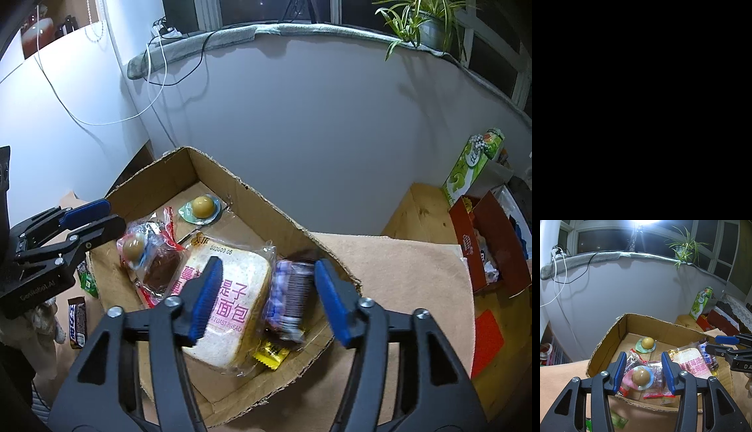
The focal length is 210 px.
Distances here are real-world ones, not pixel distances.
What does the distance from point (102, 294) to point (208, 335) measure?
0.106m

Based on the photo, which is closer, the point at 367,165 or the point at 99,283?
the point at 99,283

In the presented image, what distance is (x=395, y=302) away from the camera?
162 mm

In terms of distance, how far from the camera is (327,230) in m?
0.887

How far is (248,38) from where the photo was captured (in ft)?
1.150

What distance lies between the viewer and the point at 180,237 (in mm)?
224

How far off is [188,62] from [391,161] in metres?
0.658

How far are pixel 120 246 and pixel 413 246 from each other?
0.338 m

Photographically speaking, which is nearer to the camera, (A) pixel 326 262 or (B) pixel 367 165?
(A) pixel 326 262

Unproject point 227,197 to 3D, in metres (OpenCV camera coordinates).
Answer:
(-0.047, -0.015, 0.236)

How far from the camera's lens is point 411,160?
0.513 meters

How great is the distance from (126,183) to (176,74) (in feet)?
1.416

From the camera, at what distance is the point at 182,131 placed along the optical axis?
24.11 inches

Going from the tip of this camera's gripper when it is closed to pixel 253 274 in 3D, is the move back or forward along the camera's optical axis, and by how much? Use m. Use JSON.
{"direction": "forward", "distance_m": 0.023}

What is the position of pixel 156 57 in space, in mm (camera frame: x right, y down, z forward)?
(-311, -430, 391)

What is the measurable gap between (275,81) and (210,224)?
1.321 feet

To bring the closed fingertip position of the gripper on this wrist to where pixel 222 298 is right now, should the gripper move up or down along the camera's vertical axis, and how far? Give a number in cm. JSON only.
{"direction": "down", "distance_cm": 3.0}

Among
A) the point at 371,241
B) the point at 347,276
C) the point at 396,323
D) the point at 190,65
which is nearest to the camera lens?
the point at 396,323

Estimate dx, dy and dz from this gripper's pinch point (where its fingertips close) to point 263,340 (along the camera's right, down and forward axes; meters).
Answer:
(-0.004, 0.066, 0.008)

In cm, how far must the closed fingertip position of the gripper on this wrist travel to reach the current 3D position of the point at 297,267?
3.6

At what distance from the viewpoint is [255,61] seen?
403 mm

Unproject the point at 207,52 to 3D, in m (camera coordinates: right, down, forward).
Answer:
(-0.151, -0.401, 0.392)

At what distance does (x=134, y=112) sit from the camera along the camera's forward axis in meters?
0.549

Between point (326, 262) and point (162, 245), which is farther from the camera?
point (162, 245)

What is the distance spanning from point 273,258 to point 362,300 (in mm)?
92

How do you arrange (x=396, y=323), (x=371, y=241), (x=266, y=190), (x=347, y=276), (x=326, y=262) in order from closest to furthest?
(x=396, y=323) < (x=326, y=262) < (x=347, y=276) < (x=371, y=241) < (x=266, y=190)

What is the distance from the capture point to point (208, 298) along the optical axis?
0.088 m
